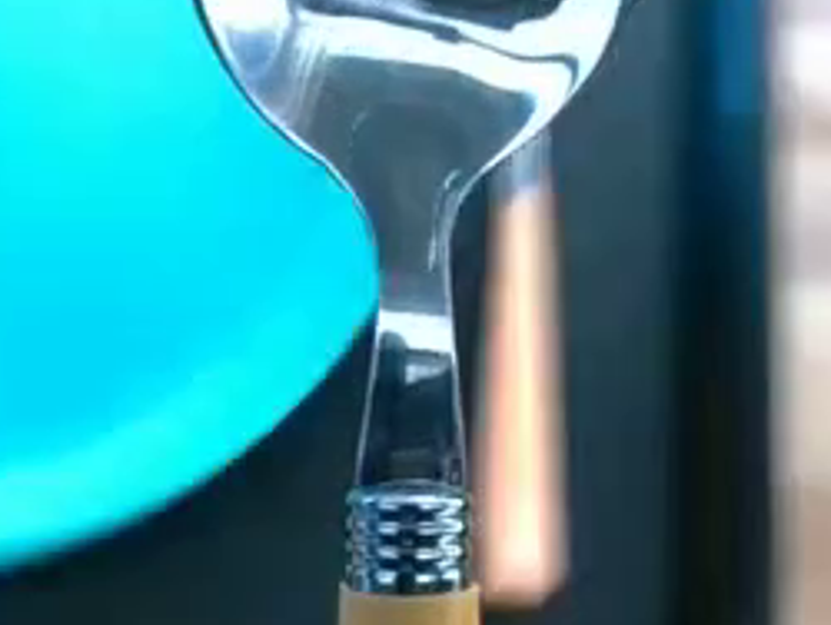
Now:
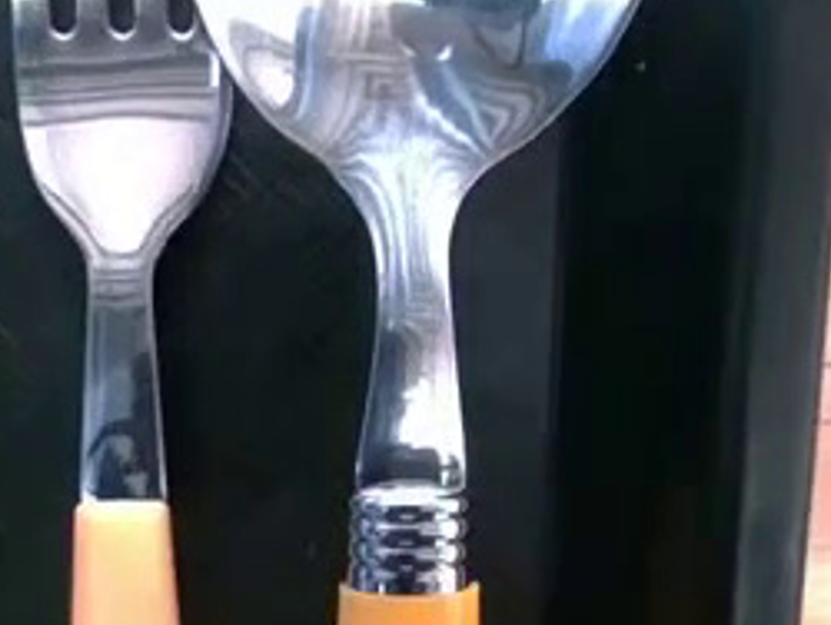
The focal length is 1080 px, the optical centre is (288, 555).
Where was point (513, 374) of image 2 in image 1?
[653, 182]
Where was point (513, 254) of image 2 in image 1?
[651, 140]
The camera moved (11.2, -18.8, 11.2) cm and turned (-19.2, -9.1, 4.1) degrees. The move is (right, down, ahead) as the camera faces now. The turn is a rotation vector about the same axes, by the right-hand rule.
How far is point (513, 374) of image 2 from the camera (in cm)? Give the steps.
In image 1: (653, 182)
Lens distortion: small
Corrected for the turn = (653, 182) rotated by (19.2, 9.1, -4.1) degrees = (914, -395)
Shift in y = -395 - 374 = -769 px
Pixels from centre = -395 - 555 = -950 px
Depth = (focal length · move down - pixels from centre · move ahead) / shift = (1080 · (-18.8) - (-950) · 11.2) / (-769) = (-20304 - (-10640)) / (-769) = -9664 / (-769) = 12.6 cm
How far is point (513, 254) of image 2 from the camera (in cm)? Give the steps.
In image 1: (651, 140)
Lens distortion: small
Corrected for the turn = (651, 140) rotated by (19.2, 9.1, -4.1) degrees = (916, -463)
Shift in y = -463 - 254 = -717 px
Pixels from centre = -463 - 555 = -1018 px
Depth = (focal length · move down - pixels from centre · move ahead) / shift = (1080 · (-18.8) - (-1018) · 11.2) / (-717) = (-20304 - (-11401.6)) / (-717) = -8902.4 / (-717) = 12.4 cm
